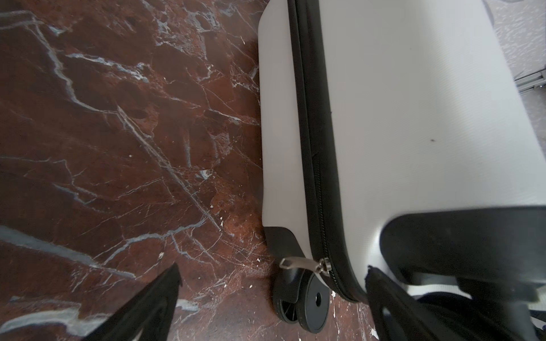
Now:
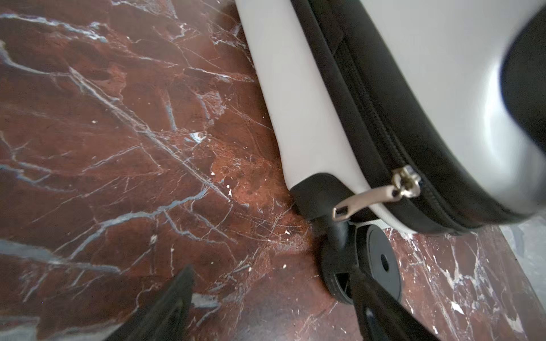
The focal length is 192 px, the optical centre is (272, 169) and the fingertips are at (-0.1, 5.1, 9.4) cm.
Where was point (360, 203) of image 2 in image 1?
[298, 263]
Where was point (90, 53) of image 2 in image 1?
[134, 93]
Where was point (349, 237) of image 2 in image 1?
[297, 275]
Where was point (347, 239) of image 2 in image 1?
[296, 277]
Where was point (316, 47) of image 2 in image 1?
[304, 143]
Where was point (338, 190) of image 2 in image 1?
[295, 244]
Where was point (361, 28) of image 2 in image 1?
[328, 155]
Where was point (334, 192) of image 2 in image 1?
[293, 244]
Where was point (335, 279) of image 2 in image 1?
[280, 303]
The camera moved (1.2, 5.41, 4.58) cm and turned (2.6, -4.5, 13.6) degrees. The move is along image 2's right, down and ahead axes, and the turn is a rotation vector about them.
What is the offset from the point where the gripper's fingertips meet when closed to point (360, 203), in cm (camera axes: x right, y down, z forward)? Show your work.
Same point in image 1: (298, 263)
Lens distortion: small, but non-square pixels can throw off triangulation
Estimated depth ≈ 10.1 cm
Right of the camera ≈ 4.6 cm
Down from the camera ≈ 1.6 cm
From the fingertips = (right, down, depth) - fingertips = (4.6, 1.6, 10.1) - (-0.1, 5.1, 9.4) = (4.7, -3.5, 0.7) cm
Would the fingertips close on that exact spot? no
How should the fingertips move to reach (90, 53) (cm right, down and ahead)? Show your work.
Same point in image 1: (134, 93)
Lens distortion: small
Without the rotation = (134, 93) rotated by (-2.6, 4.5, -13.6) degrees = (145, 137)
Disparity in y = 137 - 53 = 84 px
Pixels from centre = 137 - 169 = -32 px
Depth = (focal length * move down - pixels from centre * move ahead) / disparity = (192 * 5.41 - (-32) * 4.58) / 84 = (1038.72 - (-146.56)) / 84 = 1185.28 / 84 = 14.1 cm
Right of the camera ≈ -13.4 cm
Down from the camera ≈ -8.0 cm
From the fingertips = (right, down, depth) - fingertips = (-13.4, -8.0, 14.1) - (-0.1, 5.1, 9.4) = (-13.3, -13.1, 4.7) cm
Would the fingertips close on that exact spot? no
